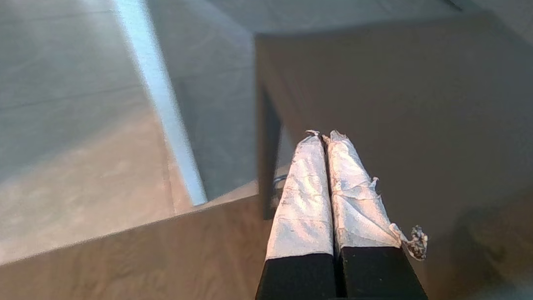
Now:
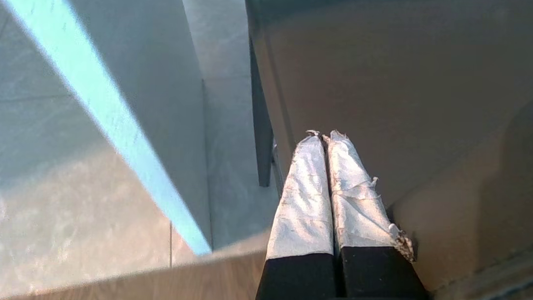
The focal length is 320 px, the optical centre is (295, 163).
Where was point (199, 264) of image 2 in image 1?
[197, 212]
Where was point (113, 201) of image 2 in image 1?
[116, 173]
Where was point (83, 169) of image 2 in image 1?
[85, 152]
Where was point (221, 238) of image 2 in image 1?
[213, 192]
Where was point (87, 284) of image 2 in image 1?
[102, 236]
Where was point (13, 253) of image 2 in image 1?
[33, 221]
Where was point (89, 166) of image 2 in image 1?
[91, 150]
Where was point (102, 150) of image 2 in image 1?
[100, 137]
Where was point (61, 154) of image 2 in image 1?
[64, 144]
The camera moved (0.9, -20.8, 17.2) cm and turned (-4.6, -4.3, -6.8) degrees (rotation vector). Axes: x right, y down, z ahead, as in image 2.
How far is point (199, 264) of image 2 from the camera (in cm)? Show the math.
Same point in image 1: (197, 212)
Lens distortion: small
Corrected for the turn = (197, 212) rotated by (4.6, 4.3, 6.8) degrees = (220, 175)
Parallax in y = 175 - 264 = -89 px
Pixels from centre = 175 - 163 = 12 px
Depth = (focal length · move down - pixels from centre · move ahead) / parallax = (320 · (-20.8) - 12 · 17.2) / (-89) = (-6656 - 206.4) / (-89) = -6862.4 / (-89) = 77.1 cm
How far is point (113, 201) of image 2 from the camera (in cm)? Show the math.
Same point in image 1: (116, 173)
Lens distortion: small
Corrected for the turn = (116, 173) rotated by (4.6, 4.3, 6.8) degrees = (147, 128)
Parallax in y = 128 - 201 = -73 px
Pixels from centre = 128 - 163 = -35 px
Depth = (focal length · move down - pixels from centre · move ahead) / parallax = (320 · (-20.8) - (-35) · 17.2) / (-73) = (-6656 - (-602)) / (-73) = -6054 / (-73) = 82.9 cm
